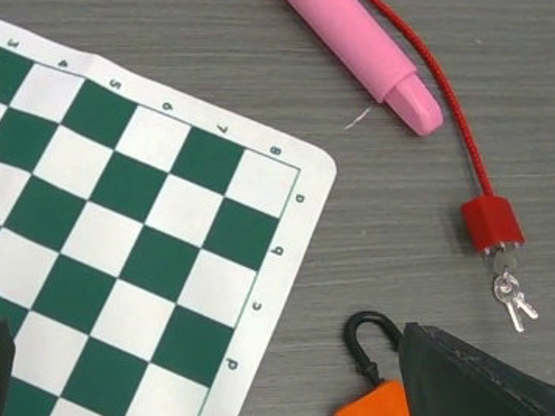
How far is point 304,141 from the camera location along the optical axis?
439 mm

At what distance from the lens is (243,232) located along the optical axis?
406 mm

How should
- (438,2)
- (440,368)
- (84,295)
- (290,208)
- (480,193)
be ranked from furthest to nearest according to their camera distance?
(438,2) > (480,193) > (290,208) > (84,295) > (440,368)

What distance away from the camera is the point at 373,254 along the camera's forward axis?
0.42 m

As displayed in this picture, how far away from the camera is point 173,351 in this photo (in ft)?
1.22

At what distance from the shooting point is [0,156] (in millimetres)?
399

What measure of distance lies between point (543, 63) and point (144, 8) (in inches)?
11.01

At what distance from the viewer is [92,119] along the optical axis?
16.50 inches

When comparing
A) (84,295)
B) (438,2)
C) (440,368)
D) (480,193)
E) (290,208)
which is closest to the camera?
(440,368)

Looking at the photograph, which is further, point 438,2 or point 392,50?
point 438,2

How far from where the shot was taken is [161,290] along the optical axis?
1.258ft

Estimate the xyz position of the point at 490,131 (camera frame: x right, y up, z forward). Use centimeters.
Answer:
(14.0, 5.0, 46.6)

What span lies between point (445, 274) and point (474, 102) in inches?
5.03

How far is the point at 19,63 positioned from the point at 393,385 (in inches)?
11.94

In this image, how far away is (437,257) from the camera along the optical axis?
0.42m

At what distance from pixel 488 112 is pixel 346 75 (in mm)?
99

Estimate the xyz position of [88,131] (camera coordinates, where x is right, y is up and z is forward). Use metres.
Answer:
(-0.119, 0.047, 0.415)

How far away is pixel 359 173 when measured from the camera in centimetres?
43.7

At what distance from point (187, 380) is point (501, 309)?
0.636ft

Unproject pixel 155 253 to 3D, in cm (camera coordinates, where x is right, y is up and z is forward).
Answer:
(-7.3, -2.7, 39.2)

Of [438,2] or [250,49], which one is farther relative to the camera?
[438,2]

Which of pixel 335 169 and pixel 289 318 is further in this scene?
pixel 335 169

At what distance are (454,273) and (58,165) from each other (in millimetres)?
250
